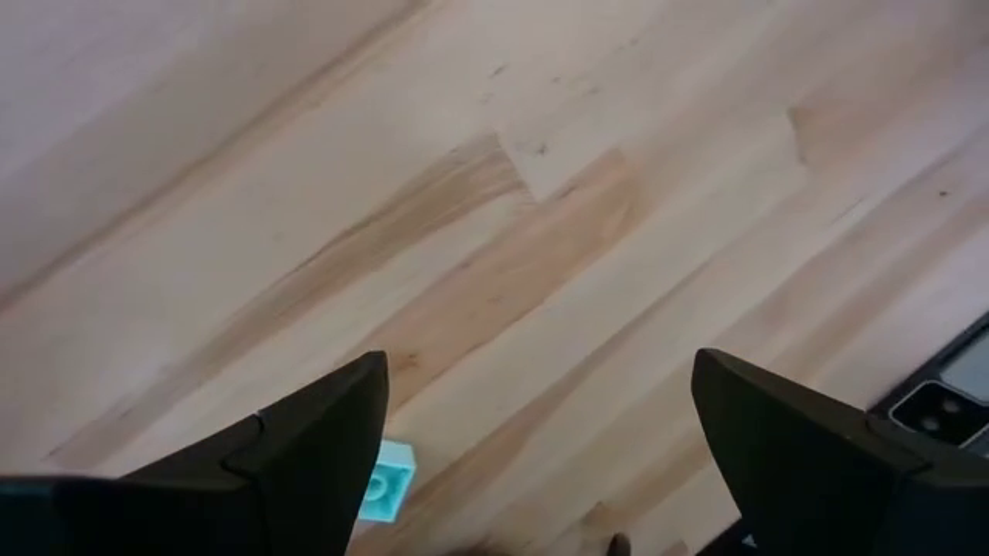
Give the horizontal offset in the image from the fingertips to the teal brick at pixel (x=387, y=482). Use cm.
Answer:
left 6.3cm
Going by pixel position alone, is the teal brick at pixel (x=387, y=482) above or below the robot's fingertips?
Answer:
below
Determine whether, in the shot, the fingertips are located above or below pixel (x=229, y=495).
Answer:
above
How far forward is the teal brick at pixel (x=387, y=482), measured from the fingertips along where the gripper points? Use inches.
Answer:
3.7in
